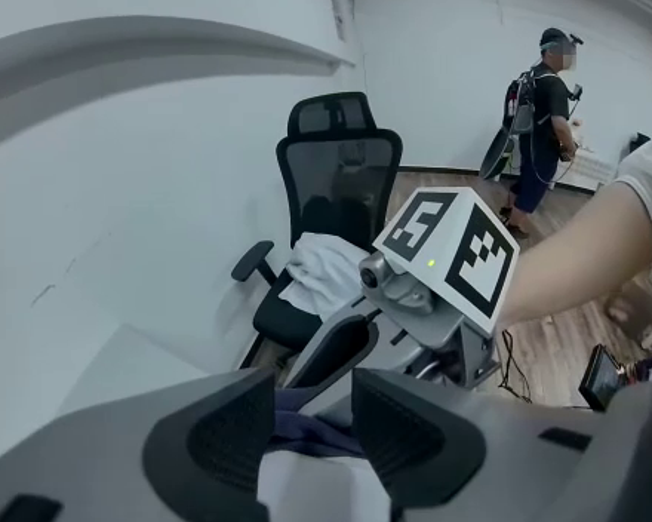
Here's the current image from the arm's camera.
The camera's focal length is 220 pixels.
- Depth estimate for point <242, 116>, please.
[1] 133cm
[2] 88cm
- 2
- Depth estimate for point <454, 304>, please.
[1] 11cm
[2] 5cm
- 1
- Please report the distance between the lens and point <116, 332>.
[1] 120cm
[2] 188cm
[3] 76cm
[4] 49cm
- 4
